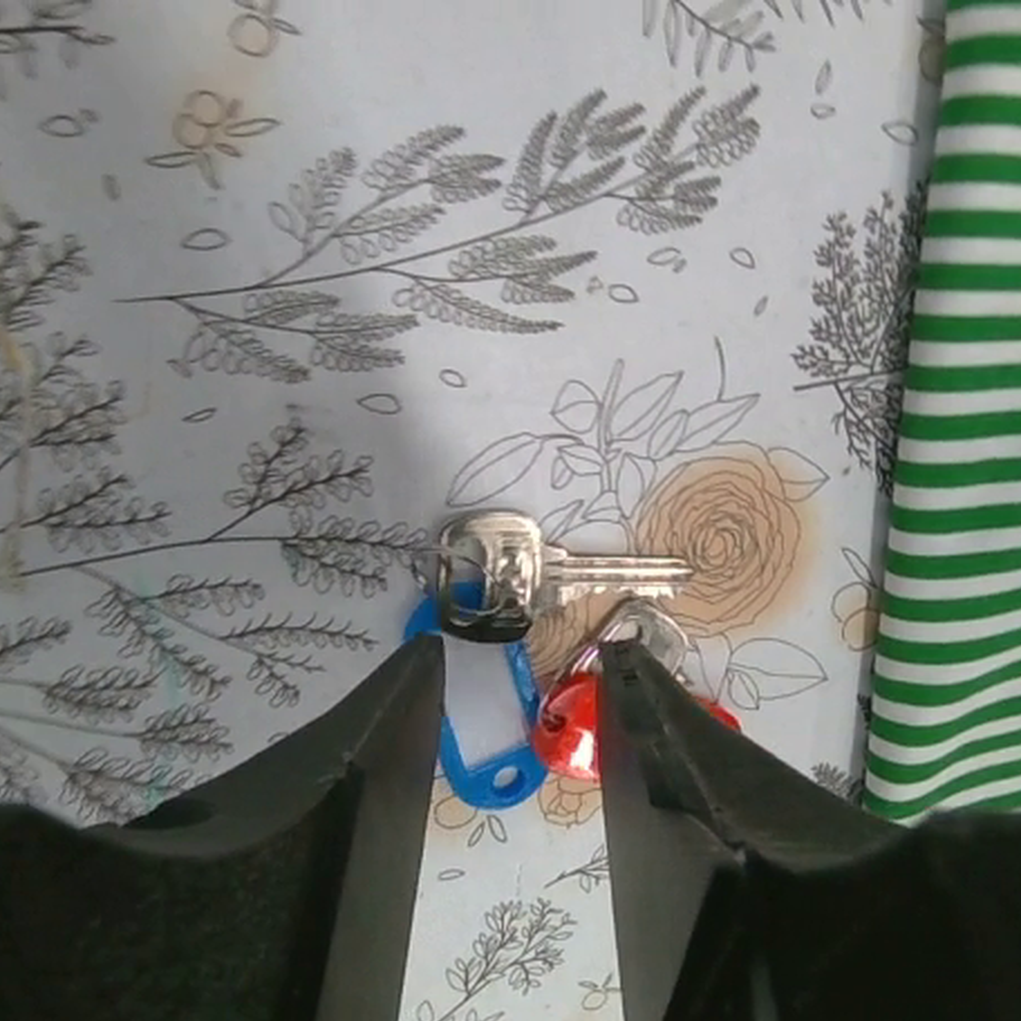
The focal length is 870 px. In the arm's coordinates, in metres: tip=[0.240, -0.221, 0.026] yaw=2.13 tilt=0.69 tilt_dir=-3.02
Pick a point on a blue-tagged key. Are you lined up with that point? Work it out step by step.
Blue-tagged key: pixel (493, 695)
Going straight down, the gripper lands at: (490, 630)
Gap right in the image: about 0.002 m
Gap up in the image: about -0.014 m
Image right, in the arm's axes = (cos(yaw), sin(yaw)) = (cos(2.13), sin(2.13)) = (-0.531, 0.848)
Image up, in the arm's axes = (-sin(yaw), cos(yaw)) = (-0.848, -0.531)
Move = gap right * image right + gap up * image up = 0.002 * (-0.531, 0.848) + (-0.014) * (-0.848, -0.531) = (0.011, 0.009) m
Target = tip + move = (0.240, -0.221) + (0.011, 0.009) = (0.251, -0.212) m
Length of the move = sqrt(0.011^2 + 0.009^2) = 0.014 m
Lined up (within 0.02 m)? 0.014 < 0.02, so yes
